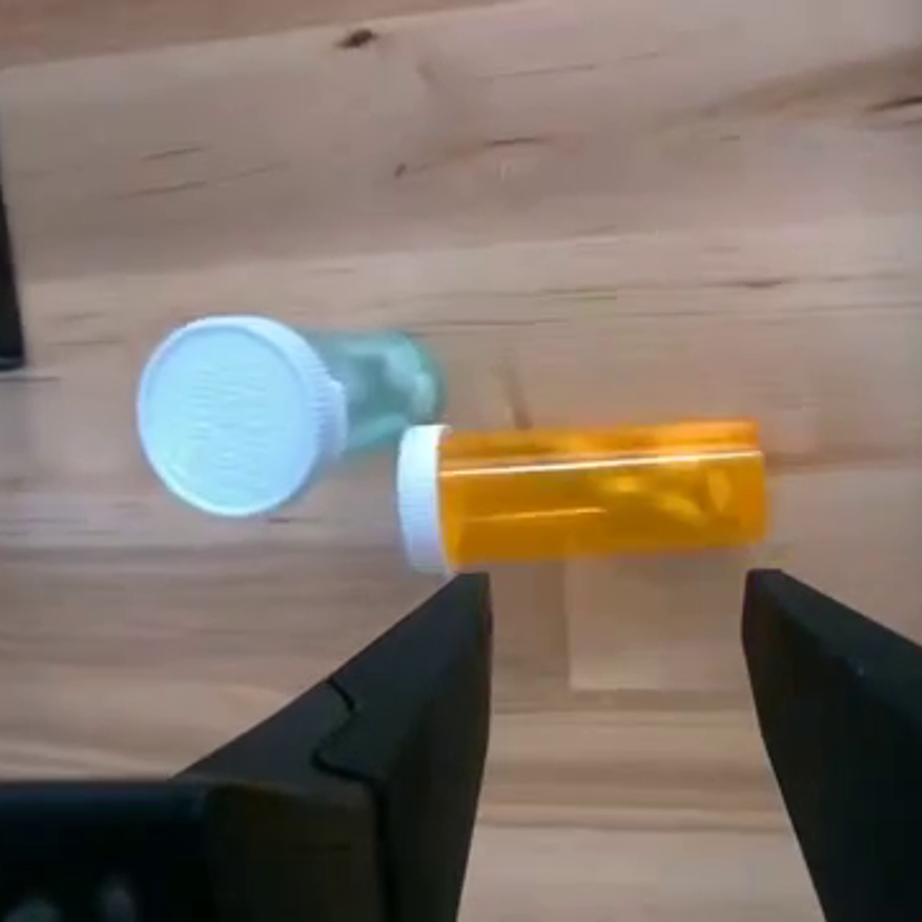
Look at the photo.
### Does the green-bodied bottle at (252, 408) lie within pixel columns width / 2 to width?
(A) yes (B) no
(B)

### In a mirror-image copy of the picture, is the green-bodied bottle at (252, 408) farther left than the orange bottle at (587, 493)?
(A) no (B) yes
(A)

